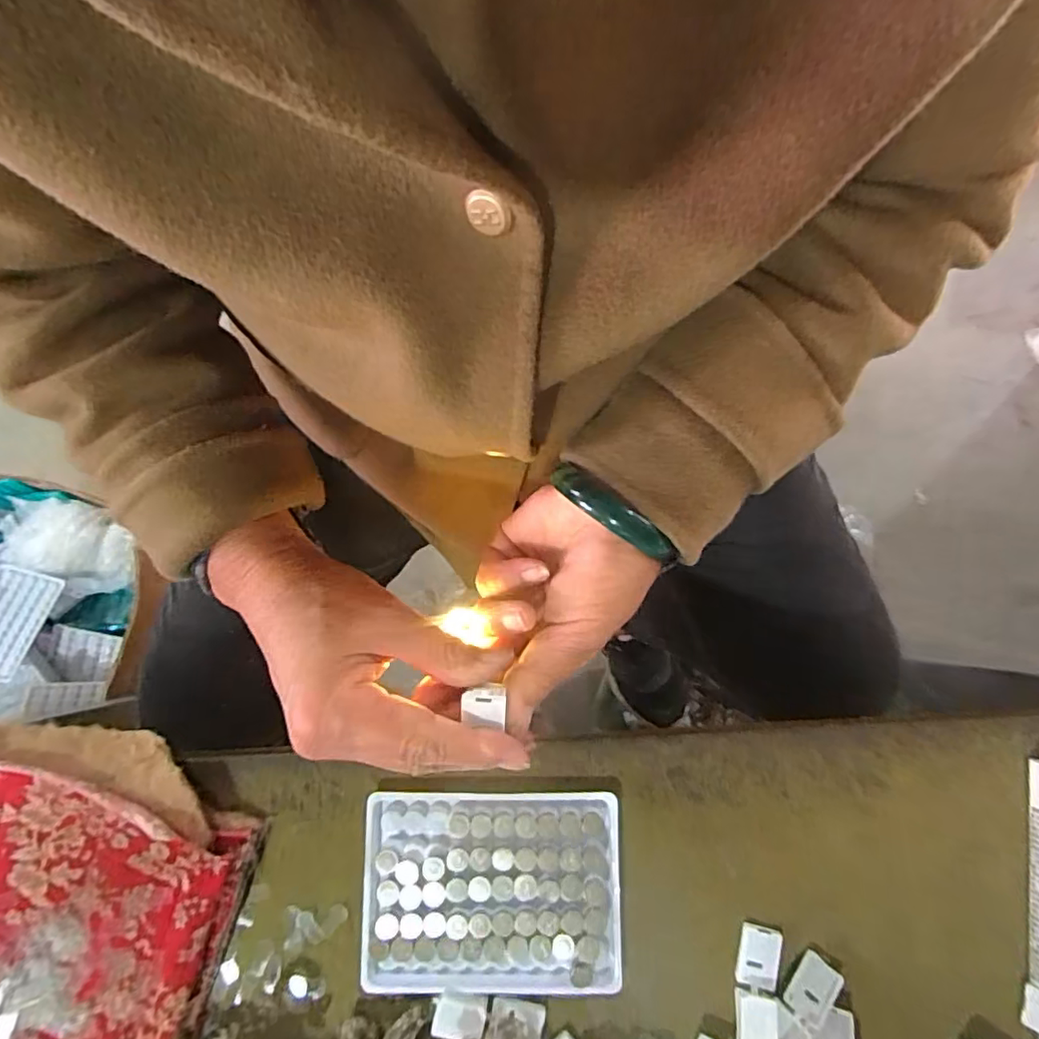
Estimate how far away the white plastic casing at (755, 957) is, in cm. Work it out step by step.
Edges: (764, 926), (754, 991)
Actual size ≈ 3.3 cm
Size in the image = √((764 − 754)² + (991 − 926)²) = 66 px
Focal length ≈ 580 px
Depth = focal length × actual size / size in the image = 580 × 3.3 / 66 = 29.0 cm
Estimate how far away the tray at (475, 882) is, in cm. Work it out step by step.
Edges: (363, 893), (620, 893)
Actual size ≈ 13.1 cm
Size in the image = 620 − 363 = 257 px
Depth = focal length × actual size / size in the image = 580 × 13.1 / 257 = 29.6 cm
